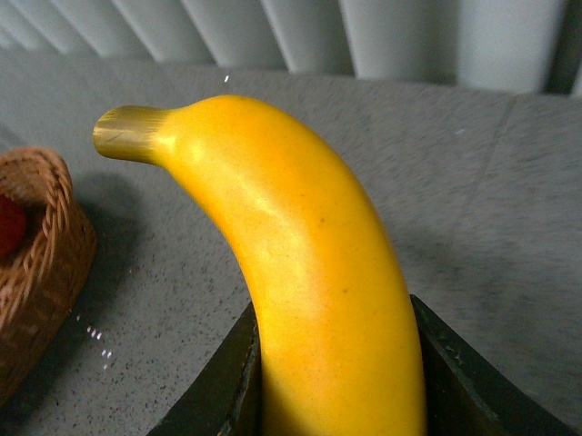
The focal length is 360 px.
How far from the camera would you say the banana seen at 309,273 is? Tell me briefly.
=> It's about 7.2 cm away.
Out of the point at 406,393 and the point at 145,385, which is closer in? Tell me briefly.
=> The point at 406,393 is closer.
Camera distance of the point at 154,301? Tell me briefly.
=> About 28.3 cm from the camera.
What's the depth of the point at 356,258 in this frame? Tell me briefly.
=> Roughly 7.3 cm from the viewpoint.
